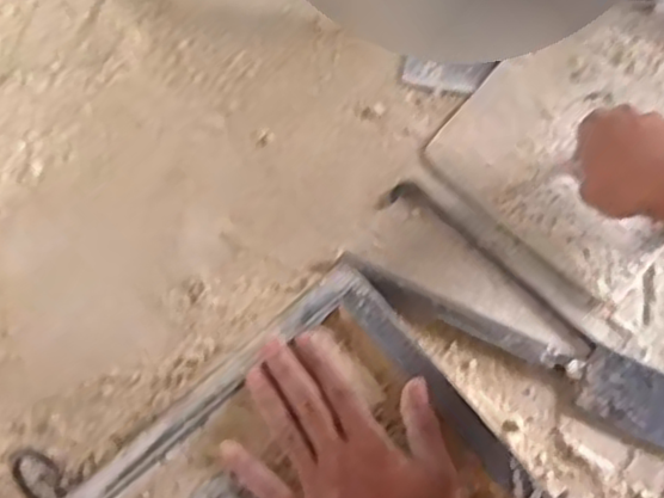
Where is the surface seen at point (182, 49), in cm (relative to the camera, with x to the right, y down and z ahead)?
(-13.1, -17.5, 72.8)

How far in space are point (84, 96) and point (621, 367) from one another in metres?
0.50

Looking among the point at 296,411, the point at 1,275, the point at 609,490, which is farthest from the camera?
the point at 1,275

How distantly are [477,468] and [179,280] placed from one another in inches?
11.69

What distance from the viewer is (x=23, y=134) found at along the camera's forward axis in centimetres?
70.9

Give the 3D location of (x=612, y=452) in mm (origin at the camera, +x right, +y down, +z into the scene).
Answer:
(218, 158, 617)

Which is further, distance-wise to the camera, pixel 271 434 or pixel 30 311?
pixel 30 311

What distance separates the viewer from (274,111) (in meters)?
0.71

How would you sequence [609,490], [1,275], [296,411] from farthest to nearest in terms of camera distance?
[1,275] > [609,490] > [296,411]

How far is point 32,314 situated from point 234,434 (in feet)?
0.76

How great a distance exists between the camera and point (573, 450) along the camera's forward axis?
0.62 m

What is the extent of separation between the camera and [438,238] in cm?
67.4

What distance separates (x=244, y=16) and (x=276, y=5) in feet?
0.10

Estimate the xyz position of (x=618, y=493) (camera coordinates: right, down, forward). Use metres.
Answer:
(0.219, 0.188, 0.608)

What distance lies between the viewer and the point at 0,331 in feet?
2.20

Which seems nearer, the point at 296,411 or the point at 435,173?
the point at 296,411

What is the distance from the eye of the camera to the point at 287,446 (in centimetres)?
50.9

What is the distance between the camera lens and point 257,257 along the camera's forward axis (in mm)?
677

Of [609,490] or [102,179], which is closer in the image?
[609,490]

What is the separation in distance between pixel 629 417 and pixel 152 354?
0.38 meters

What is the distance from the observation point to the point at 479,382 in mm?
633

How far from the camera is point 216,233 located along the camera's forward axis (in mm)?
684

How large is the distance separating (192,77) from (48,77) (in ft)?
0.40
